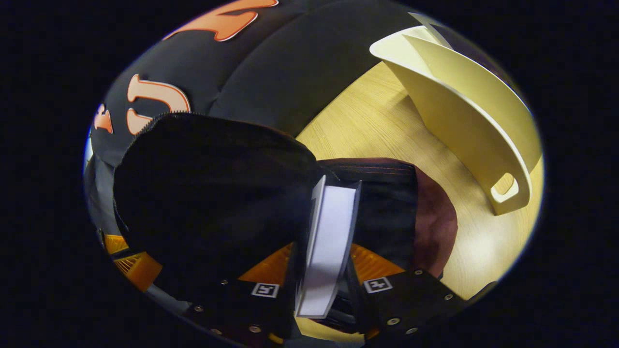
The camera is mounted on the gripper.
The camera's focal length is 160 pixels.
Could you estimate how far the book @ (328,241) is from the camera (m)? Roughly is fine. Leave out the unit.
=> 0.11
Distance of point (336,267) from the lens (m)? Roughly is fine. Leave out the unit.
=> 0.11
How do point (430,160) and point (271,266) compare, which is closer to the camera?
=> point (271,266)
